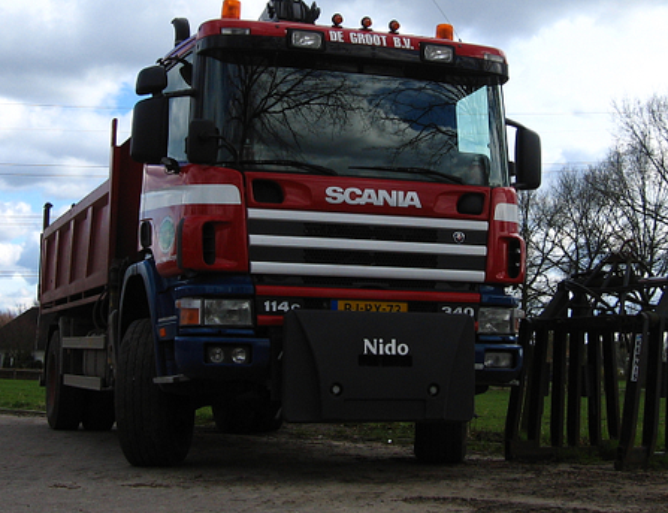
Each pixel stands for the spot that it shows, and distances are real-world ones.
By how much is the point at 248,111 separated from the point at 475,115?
1768 mm

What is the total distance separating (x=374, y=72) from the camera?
26.4ft

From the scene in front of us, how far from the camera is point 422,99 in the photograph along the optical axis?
8042mm

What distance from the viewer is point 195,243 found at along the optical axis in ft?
24.3

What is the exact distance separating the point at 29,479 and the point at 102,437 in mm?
4472

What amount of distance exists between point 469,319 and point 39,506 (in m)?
3.14

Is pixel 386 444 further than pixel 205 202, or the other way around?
pixel 386 444

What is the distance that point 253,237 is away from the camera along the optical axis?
740cm

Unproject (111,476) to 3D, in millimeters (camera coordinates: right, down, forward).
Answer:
(-1728, 1704, 8372)

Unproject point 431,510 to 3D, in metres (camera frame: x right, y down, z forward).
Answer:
(0.59, 1.54, 6.49)

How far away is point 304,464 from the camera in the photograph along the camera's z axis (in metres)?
9.41

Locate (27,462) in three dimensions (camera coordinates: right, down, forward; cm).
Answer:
(-277, 186, 977)

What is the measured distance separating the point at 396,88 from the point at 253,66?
110cm

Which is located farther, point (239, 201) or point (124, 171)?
point (124, 171)

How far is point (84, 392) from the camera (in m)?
13.7

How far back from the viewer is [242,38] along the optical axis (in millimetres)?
7792

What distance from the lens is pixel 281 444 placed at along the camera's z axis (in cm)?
1163

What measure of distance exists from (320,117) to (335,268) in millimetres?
1138

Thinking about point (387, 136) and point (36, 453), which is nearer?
point (387, 136)

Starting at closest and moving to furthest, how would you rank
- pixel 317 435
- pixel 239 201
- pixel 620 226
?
pixel 239 201
pixel 317 435
pixel 620 226

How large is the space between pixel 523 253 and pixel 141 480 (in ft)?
10.9

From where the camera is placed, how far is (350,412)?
728cm

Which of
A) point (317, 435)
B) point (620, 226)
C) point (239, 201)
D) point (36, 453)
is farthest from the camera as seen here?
point (620, 226)
